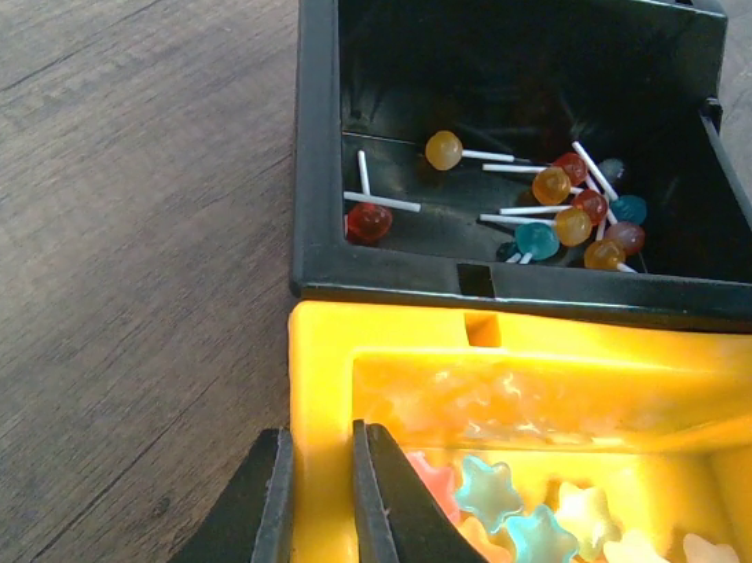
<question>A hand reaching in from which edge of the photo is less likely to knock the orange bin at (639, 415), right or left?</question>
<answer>Left.</answer>
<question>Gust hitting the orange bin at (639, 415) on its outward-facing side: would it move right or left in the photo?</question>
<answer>Left.</answer>
